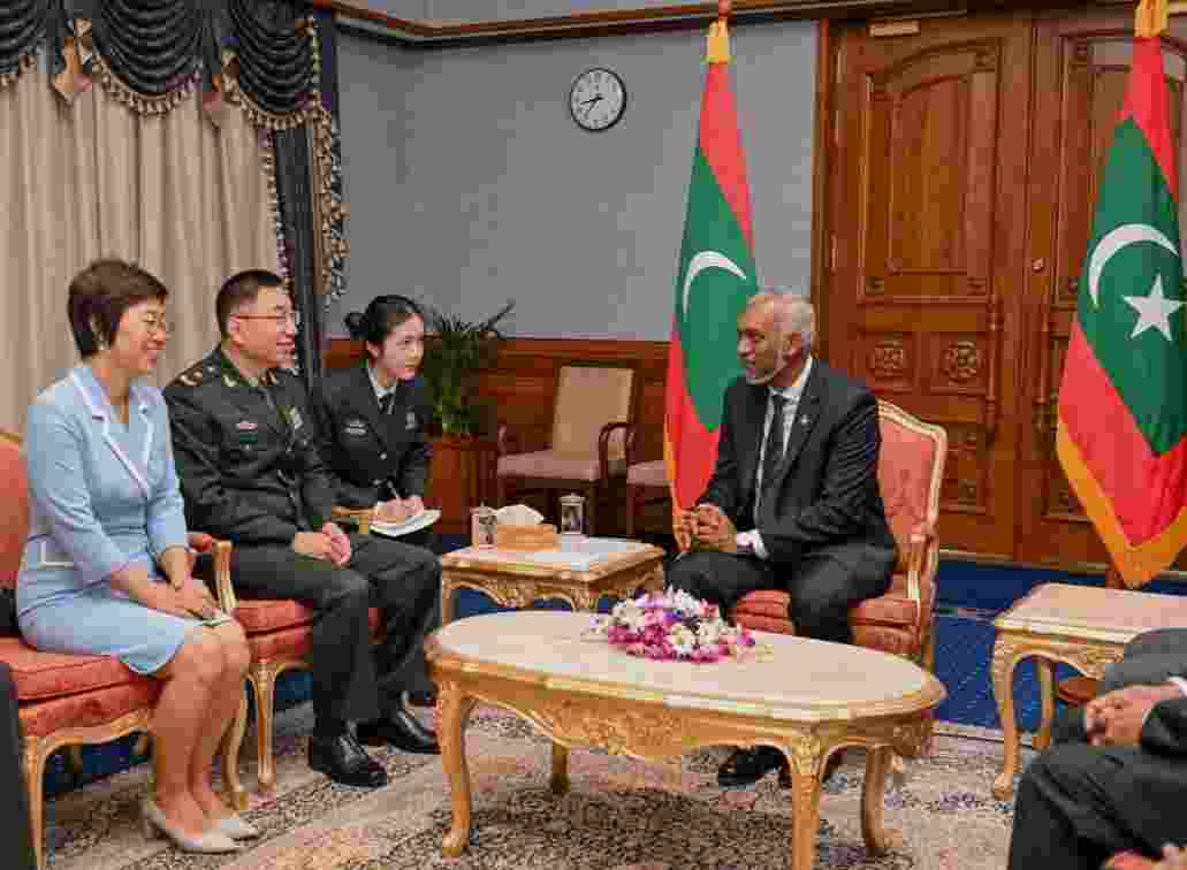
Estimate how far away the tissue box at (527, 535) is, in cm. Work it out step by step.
Endpoints: (494, 538), (558, 536)
Actual size ~ 20.1 cm
Size in pixels = sqrt((558 - 494)**2 + (538 - 536)**2) = 64 px
Focal length ~ 1410 px
Distance from the camera = focal length * actual size / size in pixels = 1410 * 20.1 / 64 = 442.8 cm
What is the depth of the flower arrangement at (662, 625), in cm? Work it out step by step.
Endpoints: (591, 626), (754, 638)
Actual size ~ 36.7 cm
Size in pixels = sqrt((754 - 591)**2 + (638 - 626)**2) = 163 px
Distance from the camera = focal length * actual size / size in pixels = 1410 * 36.7 / 163 = 317.5 cm
